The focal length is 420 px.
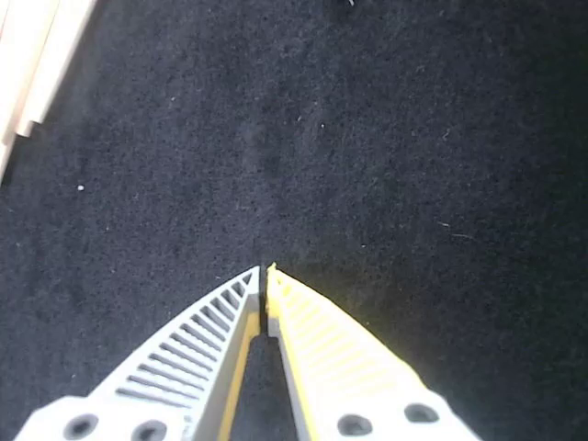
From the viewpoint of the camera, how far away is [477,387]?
0.129m

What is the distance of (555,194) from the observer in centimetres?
13.1

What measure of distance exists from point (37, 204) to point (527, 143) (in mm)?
170

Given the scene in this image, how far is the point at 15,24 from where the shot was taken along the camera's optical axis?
157 mm

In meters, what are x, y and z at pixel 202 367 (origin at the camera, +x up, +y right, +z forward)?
(-0.033, -0.018, 0.091)

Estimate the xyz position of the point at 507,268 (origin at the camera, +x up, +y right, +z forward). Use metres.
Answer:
(-0.017, 0.070, 0.131)

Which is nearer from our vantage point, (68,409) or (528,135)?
(68,409)

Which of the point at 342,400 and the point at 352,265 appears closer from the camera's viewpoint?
the point at 342,400

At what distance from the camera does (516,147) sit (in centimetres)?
13.3

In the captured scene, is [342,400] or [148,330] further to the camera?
[148,330]

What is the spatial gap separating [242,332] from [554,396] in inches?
3.84

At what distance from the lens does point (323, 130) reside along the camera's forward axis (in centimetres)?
14.2

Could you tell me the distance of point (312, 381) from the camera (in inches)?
3.34

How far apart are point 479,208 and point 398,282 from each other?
3.5cm

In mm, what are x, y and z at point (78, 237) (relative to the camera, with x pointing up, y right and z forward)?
(-8, -74, 151)

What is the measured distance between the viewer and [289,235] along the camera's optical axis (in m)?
0.140

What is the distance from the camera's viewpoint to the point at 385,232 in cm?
13.6

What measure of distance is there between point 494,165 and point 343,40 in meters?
0.065

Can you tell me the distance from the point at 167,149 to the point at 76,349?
0.078 meters

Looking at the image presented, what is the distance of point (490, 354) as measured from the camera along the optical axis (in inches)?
5.10

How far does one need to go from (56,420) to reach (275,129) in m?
0.103
